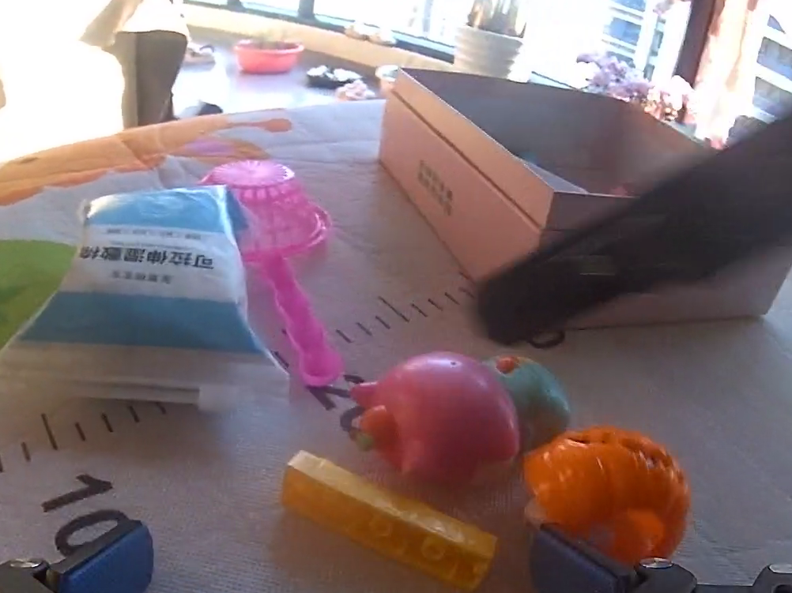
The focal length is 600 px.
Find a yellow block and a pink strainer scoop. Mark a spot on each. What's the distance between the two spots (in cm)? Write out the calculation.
Yellow block: pixel (389, 523), depth ~ 15.9 cm
Pink strainer scoop: pixel (286, 250), depth ~ 27.5 cm
Difference in the image plane ~ 10.8 cm
Depth difference = 27.5 - 15.9 = 11.6 cm
Total distance = sqrt(difference in the image plane**2 + depth difference**2) = sqrt(10.8**2 + 11.6**2) = 15.8 cm
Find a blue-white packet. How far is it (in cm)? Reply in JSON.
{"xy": [160, 286], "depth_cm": 18.5}
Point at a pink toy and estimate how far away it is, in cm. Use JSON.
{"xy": [444, 428], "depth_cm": 16.6}
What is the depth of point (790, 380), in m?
0.254
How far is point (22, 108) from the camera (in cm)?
68.7
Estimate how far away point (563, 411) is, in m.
0.191
